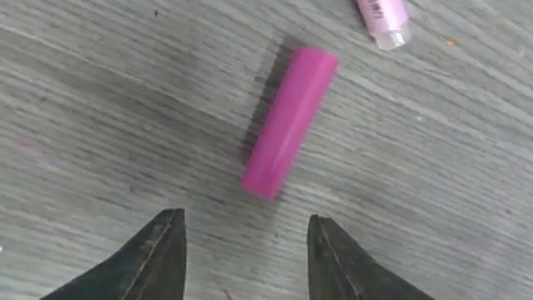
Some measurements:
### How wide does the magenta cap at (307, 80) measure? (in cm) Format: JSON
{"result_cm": 1.1}

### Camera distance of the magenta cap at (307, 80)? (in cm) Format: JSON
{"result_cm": 15.3}

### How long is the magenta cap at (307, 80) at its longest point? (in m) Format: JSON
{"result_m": 0.042}

